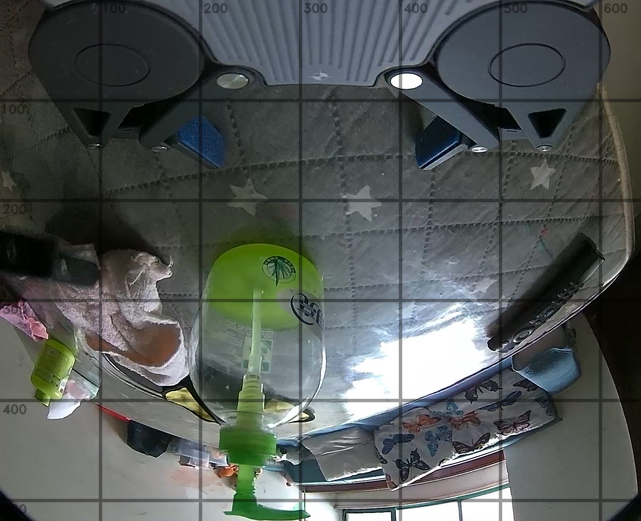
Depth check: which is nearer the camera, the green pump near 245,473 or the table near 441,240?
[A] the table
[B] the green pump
[B] the green pump
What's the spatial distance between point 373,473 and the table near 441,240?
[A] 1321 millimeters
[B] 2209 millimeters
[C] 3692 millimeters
[B] 2209 millimeters
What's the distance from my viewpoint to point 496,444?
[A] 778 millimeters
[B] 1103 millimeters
[B] 1103 millimeters
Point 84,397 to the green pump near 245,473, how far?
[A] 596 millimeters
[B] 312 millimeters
[A] 596 millimeters
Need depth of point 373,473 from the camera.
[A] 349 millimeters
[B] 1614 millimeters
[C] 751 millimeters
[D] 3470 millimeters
[B] 1614 millimeters
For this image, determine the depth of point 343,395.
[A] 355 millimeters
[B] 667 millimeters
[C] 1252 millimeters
[A] 355 millimeters
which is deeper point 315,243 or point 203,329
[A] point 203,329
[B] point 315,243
[B] point 315,243
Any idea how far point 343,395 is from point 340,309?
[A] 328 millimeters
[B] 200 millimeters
[B] 200 millimeters
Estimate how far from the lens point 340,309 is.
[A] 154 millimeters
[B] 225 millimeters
[B] 225 millimeters
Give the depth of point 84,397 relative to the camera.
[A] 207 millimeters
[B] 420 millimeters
[B] 420 millimeters
